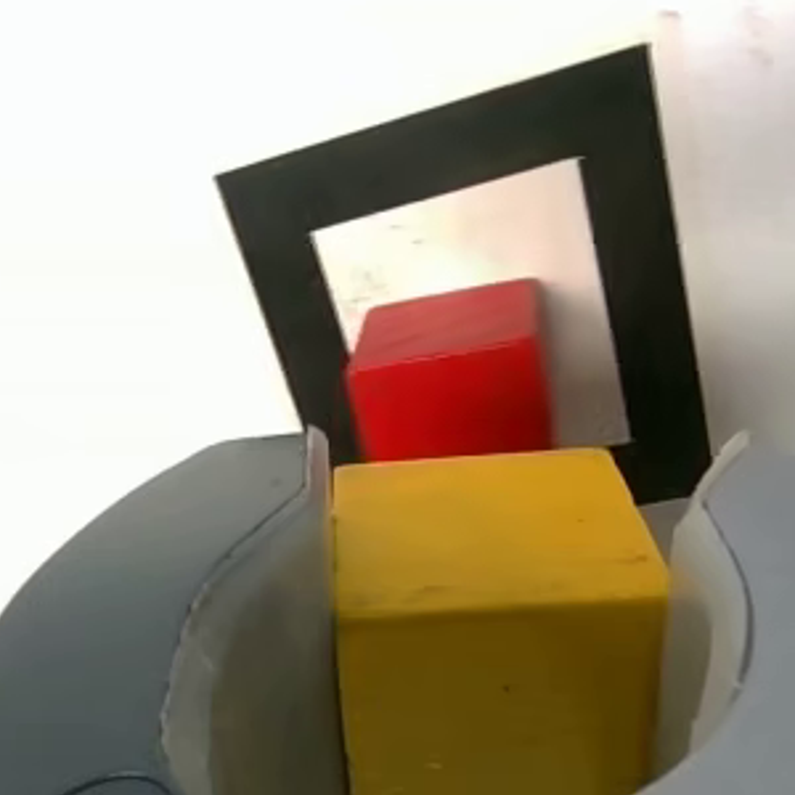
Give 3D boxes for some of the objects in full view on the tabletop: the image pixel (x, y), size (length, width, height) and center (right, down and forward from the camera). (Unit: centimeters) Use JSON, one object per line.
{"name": "red cube", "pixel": [462, 372], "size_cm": [3.9, 2.6, 4.2], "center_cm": [1.2, -0.8, 23.4]}

